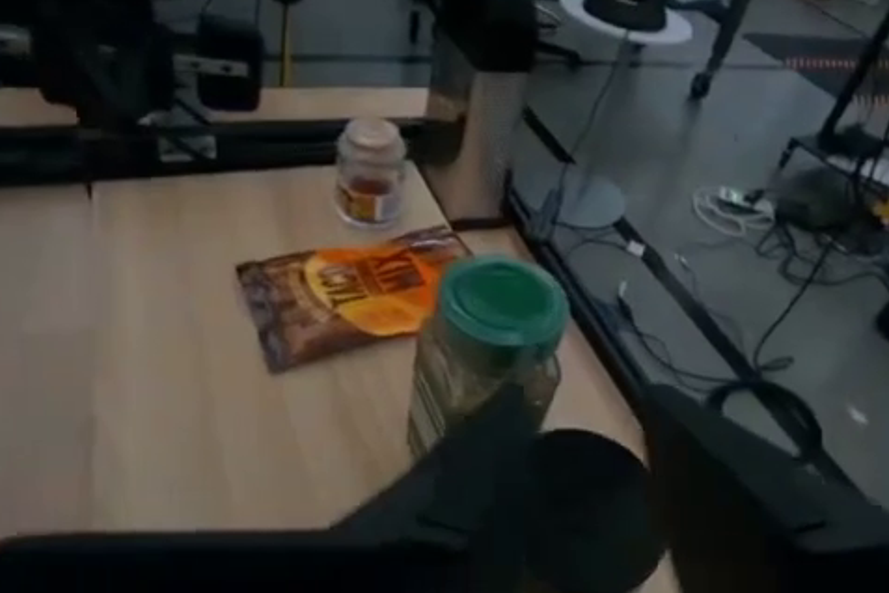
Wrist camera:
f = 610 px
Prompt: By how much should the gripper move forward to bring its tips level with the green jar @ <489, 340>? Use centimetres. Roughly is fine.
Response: 8 cm

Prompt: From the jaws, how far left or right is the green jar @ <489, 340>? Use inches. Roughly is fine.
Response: 1 in left

